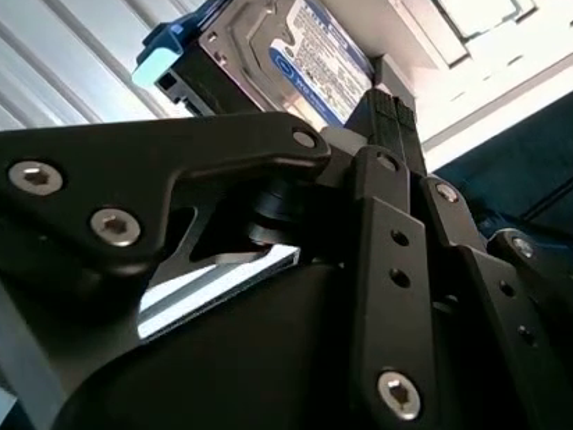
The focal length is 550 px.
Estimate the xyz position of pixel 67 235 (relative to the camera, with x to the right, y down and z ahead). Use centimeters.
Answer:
(-2.7, 0.2, 7.2)

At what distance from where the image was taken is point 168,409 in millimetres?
63

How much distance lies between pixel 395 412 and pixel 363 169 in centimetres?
5.9

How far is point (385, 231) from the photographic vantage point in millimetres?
95

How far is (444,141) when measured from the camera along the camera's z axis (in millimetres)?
341

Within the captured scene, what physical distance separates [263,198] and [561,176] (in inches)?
50.88

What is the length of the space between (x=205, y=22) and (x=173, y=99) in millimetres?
26

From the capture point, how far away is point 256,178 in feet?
0.350

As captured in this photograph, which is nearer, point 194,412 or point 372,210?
point 194,412

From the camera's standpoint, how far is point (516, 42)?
0.289 m

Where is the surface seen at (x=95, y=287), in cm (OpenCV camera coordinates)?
(-2.4, 0.9, 7.4)

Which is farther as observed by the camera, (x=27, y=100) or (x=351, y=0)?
(x=27, y=100)

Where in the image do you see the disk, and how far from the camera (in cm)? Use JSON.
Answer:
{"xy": [269, 54], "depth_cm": 19.6}

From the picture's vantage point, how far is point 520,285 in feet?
0.317

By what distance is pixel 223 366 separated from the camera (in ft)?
0.230

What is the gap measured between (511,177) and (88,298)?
1305mm

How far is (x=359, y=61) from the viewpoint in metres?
0.286

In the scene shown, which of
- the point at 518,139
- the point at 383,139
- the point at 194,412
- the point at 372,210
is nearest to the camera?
the point at 194,412
